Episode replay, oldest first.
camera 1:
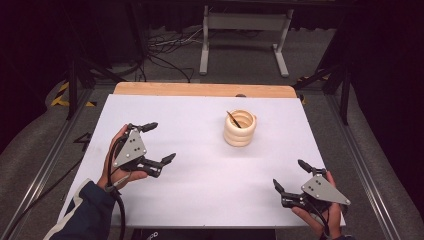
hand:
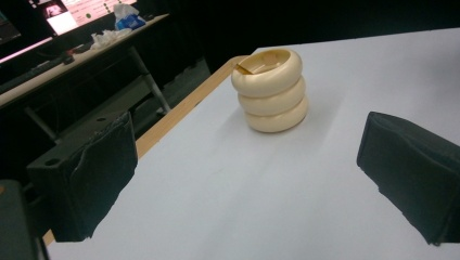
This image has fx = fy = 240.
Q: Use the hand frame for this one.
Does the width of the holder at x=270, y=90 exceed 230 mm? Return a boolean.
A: false
